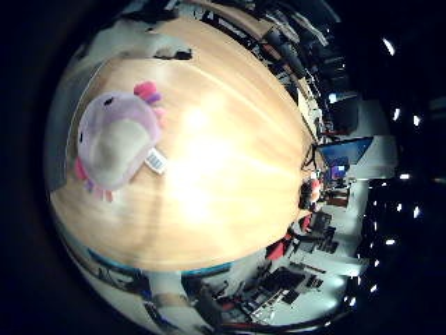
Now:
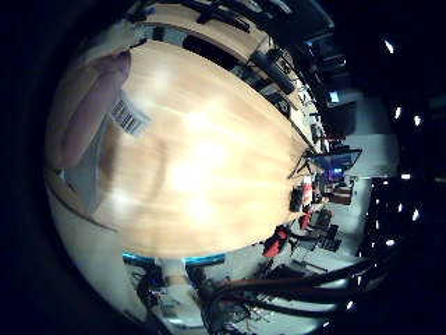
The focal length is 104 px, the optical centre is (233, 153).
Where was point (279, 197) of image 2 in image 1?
[293, 190]
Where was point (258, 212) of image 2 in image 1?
[274, 207]
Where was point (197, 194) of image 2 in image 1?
[199, 175]
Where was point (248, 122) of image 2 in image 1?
[263, 95]
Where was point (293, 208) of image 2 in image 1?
[303, 205]
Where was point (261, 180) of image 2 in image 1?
[277, 166]
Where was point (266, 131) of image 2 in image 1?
[280, 111]
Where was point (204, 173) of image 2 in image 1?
[211, 144]
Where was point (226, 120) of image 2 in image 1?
[240, 86]
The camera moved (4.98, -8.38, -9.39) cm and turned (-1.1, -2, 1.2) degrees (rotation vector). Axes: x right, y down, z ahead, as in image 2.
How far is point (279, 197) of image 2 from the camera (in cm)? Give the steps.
Match in image 1: (293, 190)
Lens distortion: too large to triangulate
Depth by eye ≈ 52.9 cm
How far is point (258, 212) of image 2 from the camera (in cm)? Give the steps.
Match in image 1: (274, 207)
Lens distortion: too large to triangulate
Depth by eye ≈ 43.7 cm
